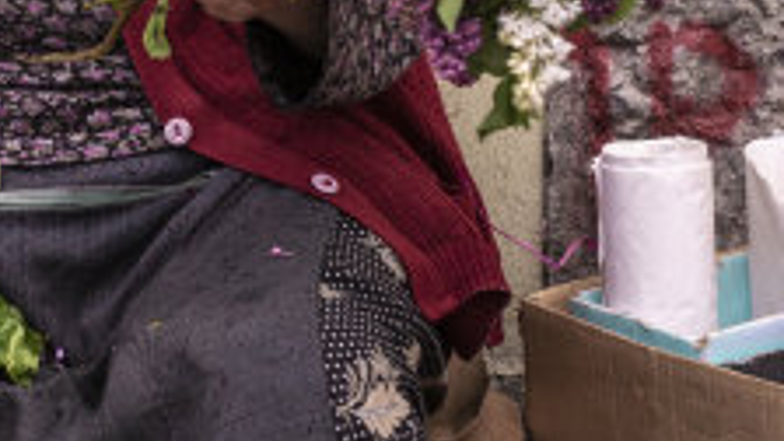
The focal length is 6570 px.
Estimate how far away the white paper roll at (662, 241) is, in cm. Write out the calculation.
Edges: (681, 137), (691, 345)
Real span ~ 14.9 cm
Span in the image = sqrt((691 - 681)**2 + (345 - 137)**2) = 208 px
Depth = focal length * real span / span in the image = 6570 * 14.9 / 208 = 470.6 cm
